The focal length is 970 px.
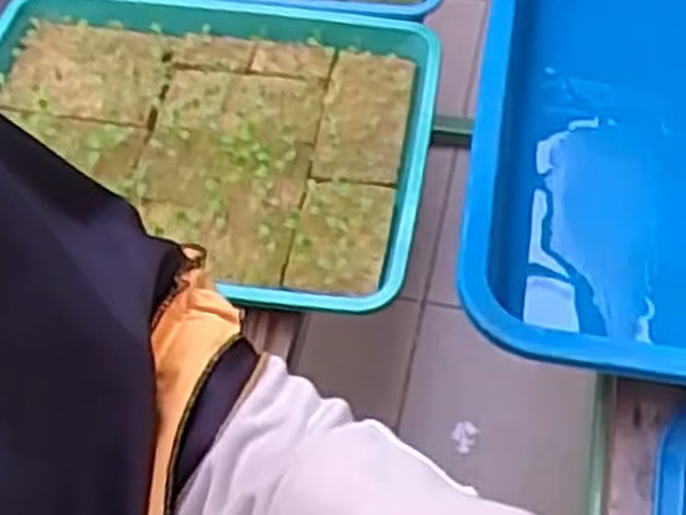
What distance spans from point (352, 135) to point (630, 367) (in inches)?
20.43

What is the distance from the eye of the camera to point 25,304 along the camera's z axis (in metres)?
0.291

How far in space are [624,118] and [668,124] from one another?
21 mm

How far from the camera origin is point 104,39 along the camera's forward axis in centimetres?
92.4

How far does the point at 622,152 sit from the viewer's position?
461 millimetres

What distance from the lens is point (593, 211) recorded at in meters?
0.441

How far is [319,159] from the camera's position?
2.724 feet

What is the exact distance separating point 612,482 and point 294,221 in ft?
1.443

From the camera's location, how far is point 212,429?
33.3 centimetres

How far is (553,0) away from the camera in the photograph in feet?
1.696

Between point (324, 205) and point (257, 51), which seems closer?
point (324, 205)

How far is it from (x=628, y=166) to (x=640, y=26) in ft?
0.315

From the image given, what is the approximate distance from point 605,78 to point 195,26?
0.529m

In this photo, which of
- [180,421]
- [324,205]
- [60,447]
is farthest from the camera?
[324,205]

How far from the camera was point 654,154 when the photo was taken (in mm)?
459

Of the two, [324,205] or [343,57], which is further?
[343,57]

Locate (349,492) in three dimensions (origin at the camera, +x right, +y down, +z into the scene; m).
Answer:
(0.002, 0.070, 0.296)

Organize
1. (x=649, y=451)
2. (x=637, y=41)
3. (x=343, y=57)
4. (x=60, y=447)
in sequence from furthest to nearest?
(x=343, y=57), (x=637, y=41), (x=649, y=451), (x=60, y=447)

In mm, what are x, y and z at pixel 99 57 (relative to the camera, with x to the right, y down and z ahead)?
(-228, -187, 906)

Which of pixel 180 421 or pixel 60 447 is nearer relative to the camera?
pixel 60 447

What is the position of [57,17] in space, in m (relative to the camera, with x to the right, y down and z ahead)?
(-0.278, -0.233, 0.940)

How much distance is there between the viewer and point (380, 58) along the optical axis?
87.9 centimetres

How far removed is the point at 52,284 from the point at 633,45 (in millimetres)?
332
